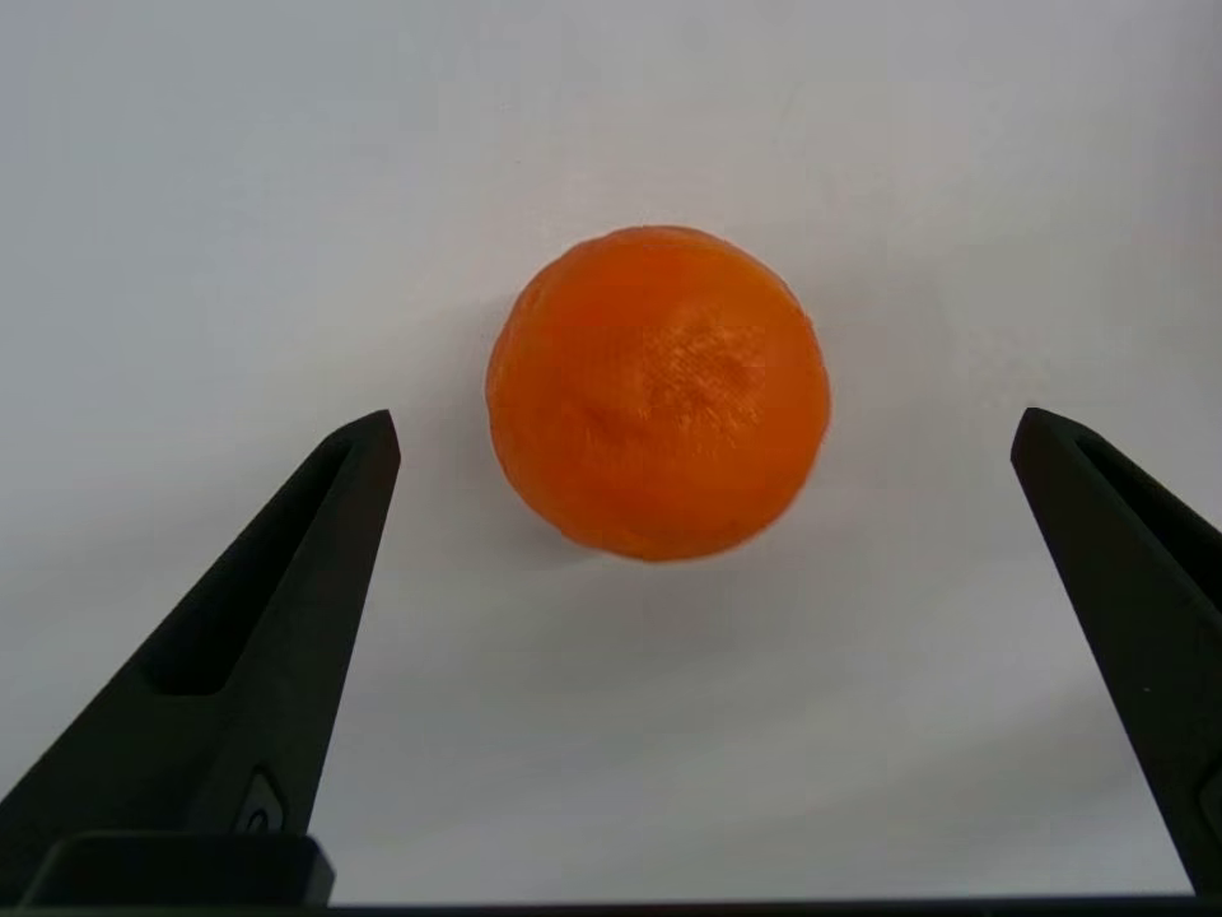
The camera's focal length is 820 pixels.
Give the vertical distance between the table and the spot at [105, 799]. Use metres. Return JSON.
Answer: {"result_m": 0.158}
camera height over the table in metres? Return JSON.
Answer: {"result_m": 0.219}
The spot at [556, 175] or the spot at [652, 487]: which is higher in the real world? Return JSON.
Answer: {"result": "spot at [652, 487]"}
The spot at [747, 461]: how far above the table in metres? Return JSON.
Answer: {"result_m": 0.070}
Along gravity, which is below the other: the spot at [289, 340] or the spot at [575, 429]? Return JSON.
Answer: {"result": "spot at [289, 340]"}
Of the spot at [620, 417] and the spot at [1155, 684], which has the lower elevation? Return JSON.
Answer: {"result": "spot at [620, 417]"}
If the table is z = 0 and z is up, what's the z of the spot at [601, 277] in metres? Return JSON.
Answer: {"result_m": 0.066}
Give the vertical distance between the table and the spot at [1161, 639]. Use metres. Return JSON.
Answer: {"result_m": 0.140}
